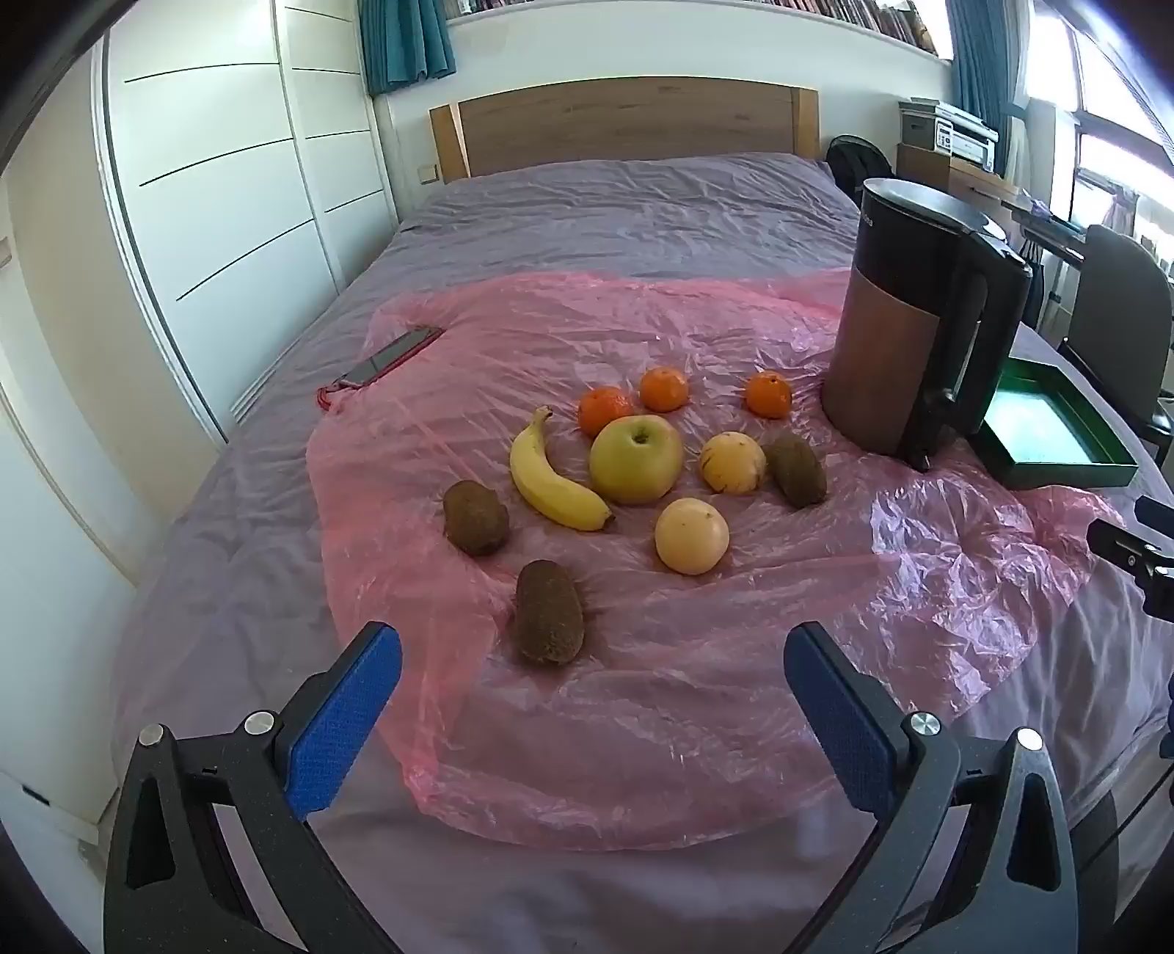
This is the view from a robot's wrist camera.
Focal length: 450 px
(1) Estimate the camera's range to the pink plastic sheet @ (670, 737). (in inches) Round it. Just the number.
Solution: 8
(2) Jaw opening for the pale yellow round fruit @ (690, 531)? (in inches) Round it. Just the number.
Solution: 2
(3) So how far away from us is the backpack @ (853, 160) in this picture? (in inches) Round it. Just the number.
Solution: 47
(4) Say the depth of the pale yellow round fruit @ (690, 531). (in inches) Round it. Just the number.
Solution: 11
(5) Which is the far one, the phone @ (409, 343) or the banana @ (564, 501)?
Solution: phone
